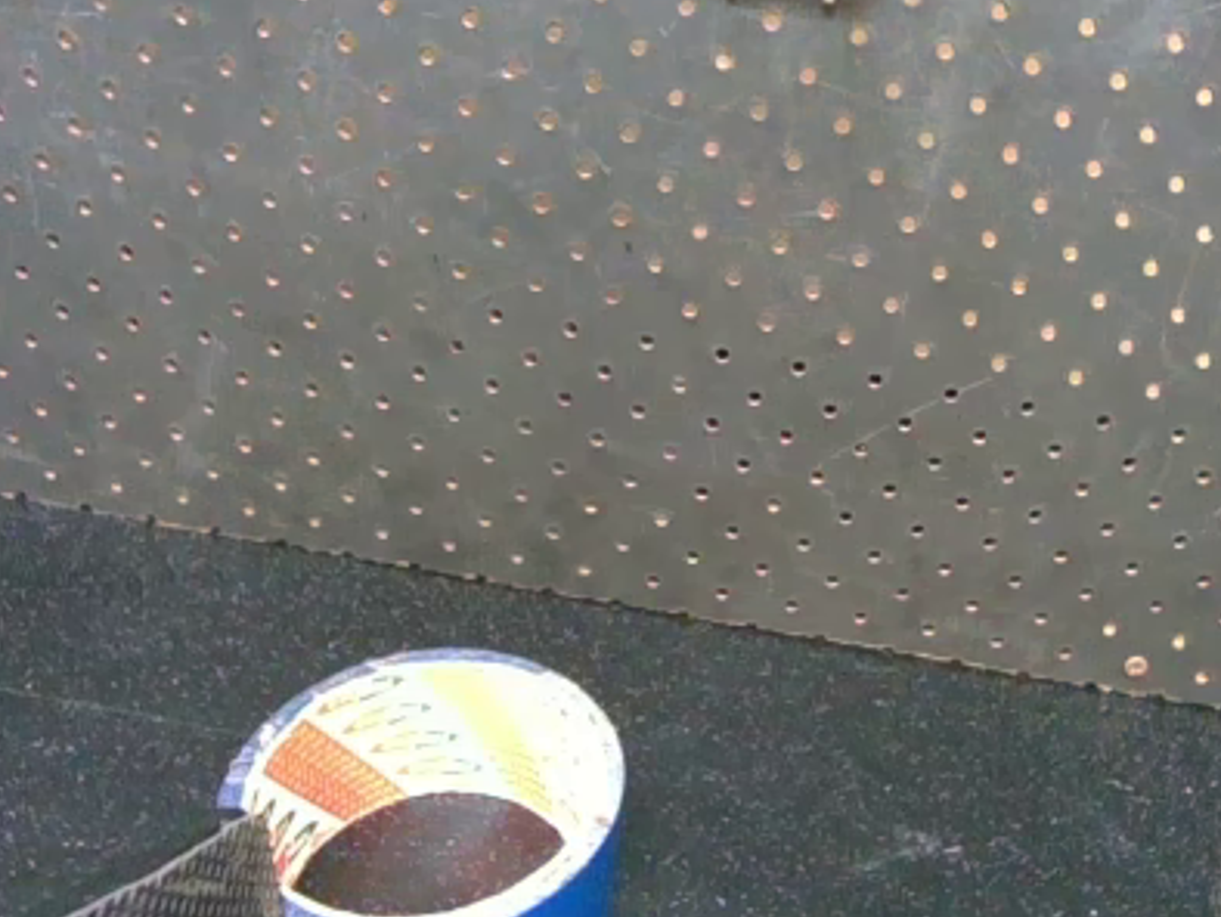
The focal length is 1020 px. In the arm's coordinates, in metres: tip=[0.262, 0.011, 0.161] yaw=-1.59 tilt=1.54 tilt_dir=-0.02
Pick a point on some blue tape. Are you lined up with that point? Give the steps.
Blue tape: pixel (435, 831)
Going straight down, the gripper lands: below the picture
Offset right in the picture ≈ -0.068 m
Offset up in the picture ≈ 0.128 m
Picture right, in the arm's axes = (cos(yaw), sin(yaw)) = (cos(-1.59), sin(-1.59)) = (-0.019, -1.000)
Picture up, in the arm's axes = (-sin(yaw), cos(yaw)) = (1.000, -0.019)
Move = offset right × picture right + offset up × picture up = -0.068 × (-0.019, -1.000) + 0.128 × (1.000, -0.019) = (0.129, 0.066) m
New position = tip + move = (0.262, 0.011) + (0.129, 0.066) = (0.391, 0.077) m
Distance to move = √(0.129² + 0.066²) = 0.145 m
Lined up (within 0.02 m)? 0.145 ≥ 0.02, so no
